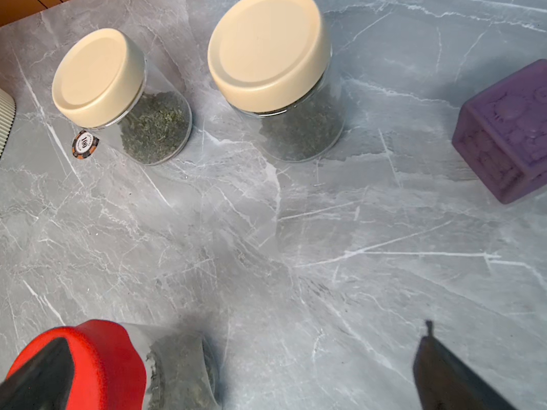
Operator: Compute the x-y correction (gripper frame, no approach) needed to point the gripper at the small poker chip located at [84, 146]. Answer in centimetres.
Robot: 19.9 cm left and 8.9 cm down
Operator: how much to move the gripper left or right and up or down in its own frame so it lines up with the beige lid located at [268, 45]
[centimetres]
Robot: 1.5 cm right and 4.9 cm up
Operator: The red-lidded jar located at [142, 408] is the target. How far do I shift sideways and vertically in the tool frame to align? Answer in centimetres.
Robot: 5.1 cm left and 9.3 cm down
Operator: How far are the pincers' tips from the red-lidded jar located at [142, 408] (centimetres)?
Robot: approximately 11.3 cm
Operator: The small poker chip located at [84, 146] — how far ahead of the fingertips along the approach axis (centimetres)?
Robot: approximately 32.4 cm
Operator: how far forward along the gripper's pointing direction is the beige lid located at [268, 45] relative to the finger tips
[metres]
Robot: approximately 0.170 m
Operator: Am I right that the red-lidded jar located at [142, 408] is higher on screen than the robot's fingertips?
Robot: no
